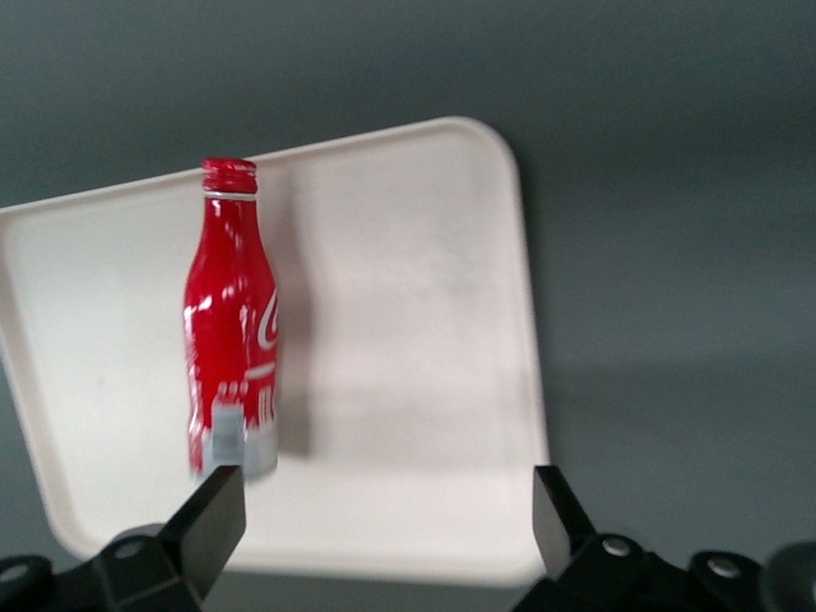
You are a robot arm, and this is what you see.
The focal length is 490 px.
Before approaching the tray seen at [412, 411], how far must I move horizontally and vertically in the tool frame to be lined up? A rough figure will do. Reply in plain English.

To line the gripper up with the tray seen at [412, 411] in its own frame, it should move 1 centimetre right and 3 centimetres down.

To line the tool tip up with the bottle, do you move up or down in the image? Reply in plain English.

In the camera picture, the vertical way to aim at the bottle is up.

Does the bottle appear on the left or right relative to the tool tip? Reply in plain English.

To center on the bottle, the arm must translate left.

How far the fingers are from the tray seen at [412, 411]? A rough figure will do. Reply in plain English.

Distance from the fingertips to the tray: 15 centimetres.

